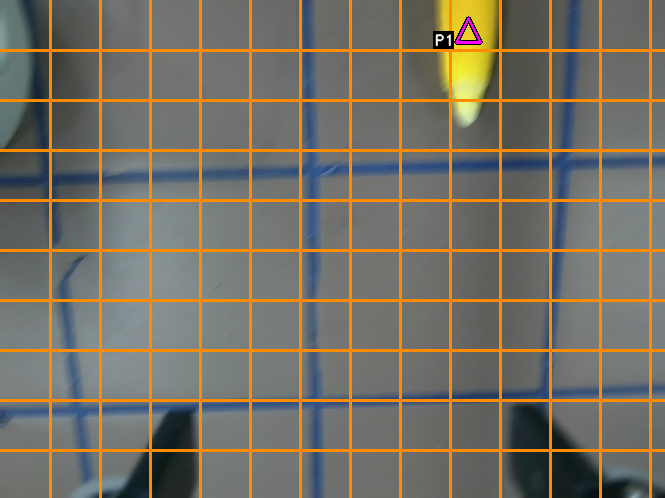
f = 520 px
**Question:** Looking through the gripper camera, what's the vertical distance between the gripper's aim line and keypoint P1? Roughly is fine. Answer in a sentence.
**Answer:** In the gripper's frame, keypoint P1 sits relative to its pointing line, up or down, at 19cm up.

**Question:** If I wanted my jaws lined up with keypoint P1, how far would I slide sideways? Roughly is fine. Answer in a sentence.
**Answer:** The arm's lateral step to align the jaws with keypoint P1 is 11cm right.

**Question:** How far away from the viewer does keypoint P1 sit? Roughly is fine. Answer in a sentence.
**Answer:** The estimated depth of keypoint P1 from the camera is 42cm.

